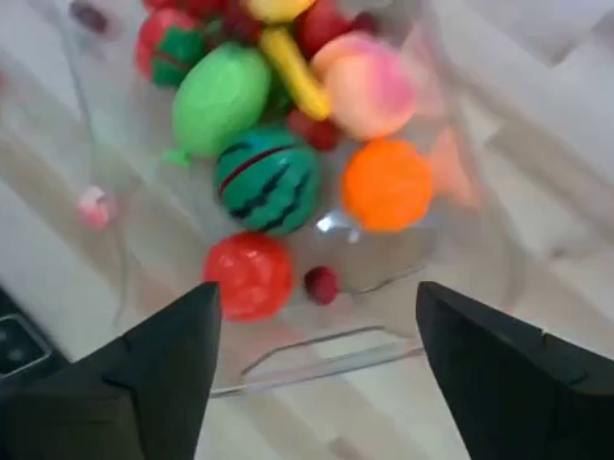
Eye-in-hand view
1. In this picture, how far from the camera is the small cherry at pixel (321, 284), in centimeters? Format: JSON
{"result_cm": 24.8}
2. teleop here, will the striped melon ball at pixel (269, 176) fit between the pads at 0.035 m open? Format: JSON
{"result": false}
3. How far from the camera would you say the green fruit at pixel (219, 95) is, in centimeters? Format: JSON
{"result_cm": 23.0}
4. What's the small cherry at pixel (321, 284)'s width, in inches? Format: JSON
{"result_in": 0.8}
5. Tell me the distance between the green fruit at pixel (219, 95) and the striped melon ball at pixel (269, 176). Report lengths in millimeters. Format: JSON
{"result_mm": 60}
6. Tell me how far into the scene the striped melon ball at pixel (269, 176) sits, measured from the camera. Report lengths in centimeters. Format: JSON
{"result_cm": 20.9}
